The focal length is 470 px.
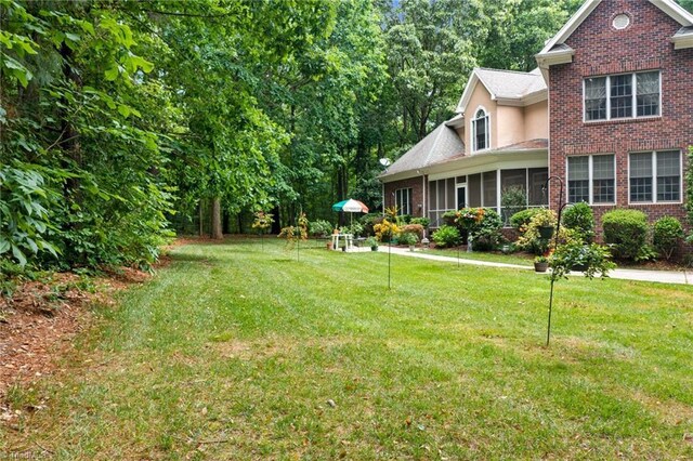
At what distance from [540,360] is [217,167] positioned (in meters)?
6.43

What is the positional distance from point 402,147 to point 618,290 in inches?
834

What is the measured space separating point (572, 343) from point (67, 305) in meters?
5.87

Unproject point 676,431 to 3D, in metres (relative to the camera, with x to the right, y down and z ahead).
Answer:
(2.11, 1.28, 2.98)

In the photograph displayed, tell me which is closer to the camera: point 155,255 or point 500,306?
point 500,306

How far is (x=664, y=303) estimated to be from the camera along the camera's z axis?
7133mm

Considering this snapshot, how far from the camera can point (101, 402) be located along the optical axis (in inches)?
129

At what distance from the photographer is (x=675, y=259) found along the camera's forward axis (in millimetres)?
12781

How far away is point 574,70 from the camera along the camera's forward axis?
1469 cm

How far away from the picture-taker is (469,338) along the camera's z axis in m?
5.02

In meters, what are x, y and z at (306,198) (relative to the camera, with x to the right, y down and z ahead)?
(-2.83, -2.29, 33.44)

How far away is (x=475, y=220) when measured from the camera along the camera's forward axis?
15867 millimetres

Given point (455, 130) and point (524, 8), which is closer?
point (455, 130)

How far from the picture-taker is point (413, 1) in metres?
25.5

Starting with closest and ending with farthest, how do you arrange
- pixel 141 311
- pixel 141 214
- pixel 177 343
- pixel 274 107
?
1. pixel 177 343
2. pixel 141 311
3. pixel 141 214
4. pixel 274 107

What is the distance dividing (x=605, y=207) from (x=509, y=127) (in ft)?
16.7

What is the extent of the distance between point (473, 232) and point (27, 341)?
1410 cm

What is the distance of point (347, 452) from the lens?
2699mm

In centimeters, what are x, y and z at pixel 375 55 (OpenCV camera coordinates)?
(131, -798, 2131)

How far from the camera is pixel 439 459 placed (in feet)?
8.63

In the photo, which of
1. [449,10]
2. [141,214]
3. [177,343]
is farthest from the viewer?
[449,10]

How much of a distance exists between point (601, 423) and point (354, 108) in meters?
25.3

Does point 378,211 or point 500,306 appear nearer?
point 500,306
